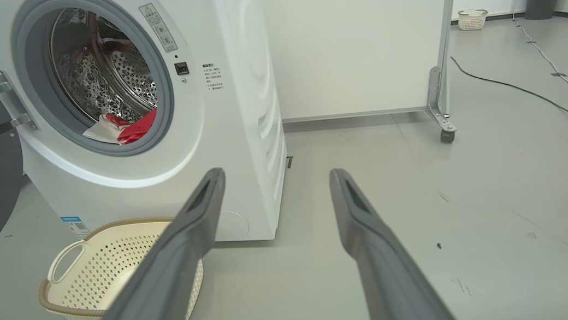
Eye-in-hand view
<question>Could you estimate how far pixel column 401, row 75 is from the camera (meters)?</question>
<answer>1.055</answer>
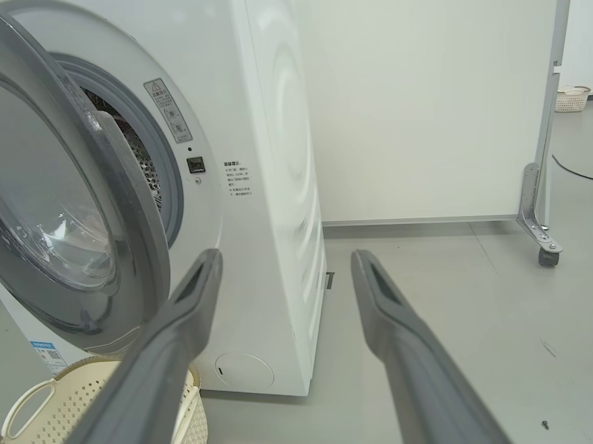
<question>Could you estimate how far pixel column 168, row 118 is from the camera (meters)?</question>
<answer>0.422</answer>
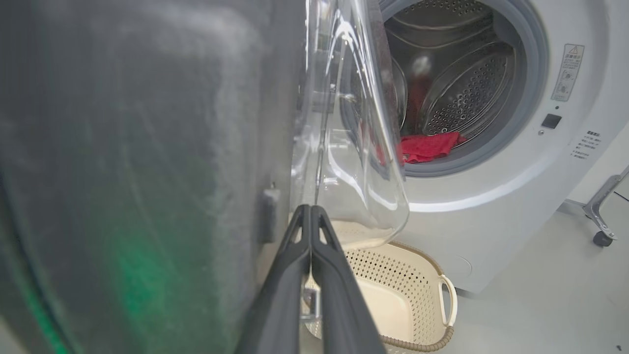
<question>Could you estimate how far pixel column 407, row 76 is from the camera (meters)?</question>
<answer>0.699</answer>
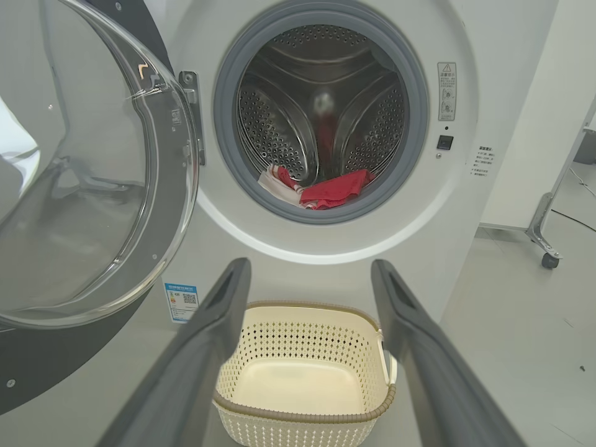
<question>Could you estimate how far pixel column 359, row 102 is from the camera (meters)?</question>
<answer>0.765</answer>
